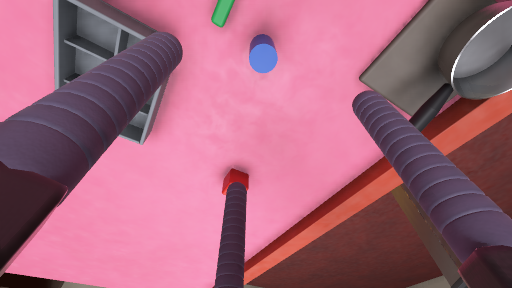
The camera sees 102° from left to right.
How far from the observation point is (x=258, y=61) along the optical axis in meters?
0.263

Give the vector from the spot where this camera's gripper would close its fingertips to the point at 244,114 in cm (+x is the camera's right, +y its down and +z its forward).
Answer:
(-2.2, -3.7, 23.2)

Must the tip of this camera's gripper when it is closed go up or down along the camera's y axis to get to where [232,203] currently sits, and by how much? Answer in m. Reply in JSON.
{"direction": "down", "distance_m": 0.059}

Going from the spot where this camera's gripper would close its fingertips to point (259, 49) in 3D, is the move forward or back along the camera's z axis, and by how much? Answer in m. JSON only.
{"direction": "forward", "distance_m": 0.114}

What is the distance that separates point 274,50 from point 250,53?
1.17 inches

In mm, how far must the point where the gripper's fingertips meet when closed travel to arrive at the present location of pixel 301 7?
216

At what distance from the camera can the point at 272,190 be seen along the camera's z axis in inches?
19.99

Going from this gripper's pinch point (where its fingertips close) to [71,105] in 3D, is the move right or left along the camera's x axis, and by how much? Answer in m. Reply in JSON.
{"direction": "left", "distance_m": 0.042}

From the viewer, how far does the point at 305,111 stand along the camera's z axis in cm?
36.9

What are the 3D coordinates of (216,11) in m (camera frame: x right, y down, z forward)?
(-0.049, -0.164, 0.258)

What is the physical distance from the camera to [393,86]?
1.077 feet

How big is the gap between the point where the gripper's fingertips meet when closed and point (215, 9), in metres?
0.199

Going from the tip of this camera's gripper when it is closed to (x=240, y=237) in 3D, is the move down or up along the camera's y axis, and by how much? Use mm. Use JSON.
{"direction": "down", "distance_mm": 77}

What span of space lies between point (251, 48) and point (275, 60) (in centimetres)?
3.4

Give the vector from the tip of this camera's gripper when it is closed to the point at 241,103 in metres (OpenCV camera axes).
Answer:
(-0.026, -0.054, 0.218)

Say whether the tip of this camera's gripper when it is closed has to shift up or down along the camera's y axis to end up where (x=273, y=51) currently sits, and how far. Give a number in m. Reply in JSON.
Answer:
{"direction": "up", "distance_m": 0.098}

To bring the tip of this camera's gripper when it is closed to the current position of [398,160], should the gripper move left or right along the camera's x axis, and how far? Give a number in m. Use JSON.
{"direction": "right", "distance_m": 0.056}

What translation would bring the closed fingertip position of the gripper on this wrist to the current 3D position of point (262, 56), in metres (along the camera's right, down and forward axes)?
(0.007, -0.094, 0.119)

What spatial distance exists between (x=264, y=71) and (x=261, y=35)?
0.181ft

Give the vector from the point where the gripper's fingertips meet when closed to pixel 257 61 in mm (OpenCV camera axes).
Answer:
(0, -89, 123)
